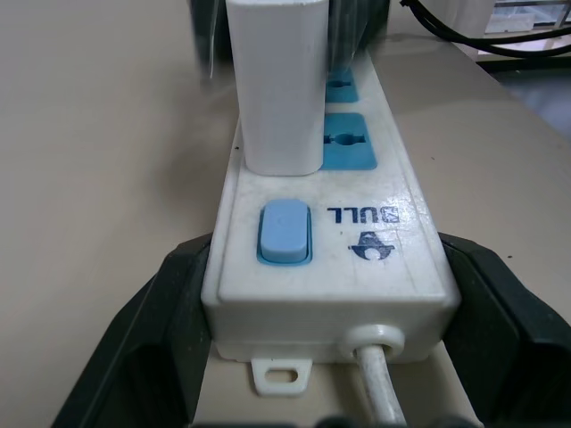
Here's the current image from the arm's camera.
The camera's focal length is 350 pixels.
In this photo, the way the power strip at (393, 251) must go, left or right, to reach the white charger at (281, 85) is left.
To reach the power strip at (393, 251), the blue end switch at (285, 231) would have to move horizontally in the image, toward the right.
Vertical direction in the photo, the white charger at (281, 85) to the blue end switch at (285, 231): down.
The vertical direction in the picture that takes the power strip at (393, 251) to the white charger at (281, 85) is up.
